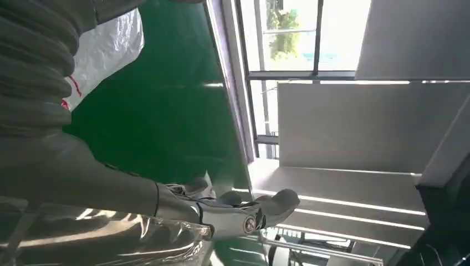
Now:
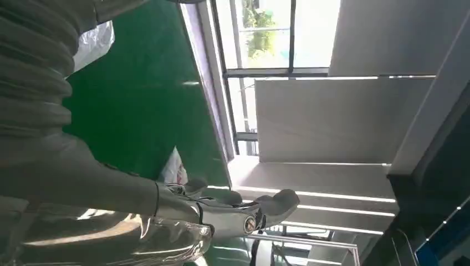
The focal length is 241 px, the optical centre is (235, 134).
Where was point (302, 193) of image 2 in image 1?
[322, 200]
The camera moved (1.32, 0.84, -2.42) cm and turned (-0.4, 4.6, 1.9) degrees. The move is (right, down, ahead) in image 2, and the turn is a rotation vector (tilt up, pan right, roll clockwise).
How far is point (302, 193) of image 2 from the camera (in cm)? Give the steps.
Same point in image 1: (322, 200)
Lens distortion: small
With the camera's turn undone = (322, 200) rotated by (0.4, -4.6, -1.9) degrees = (303, 194)
Shift in x = 303 - 302 = 1 px, too small to triangulate
Estimated depth: about 377.5 cm
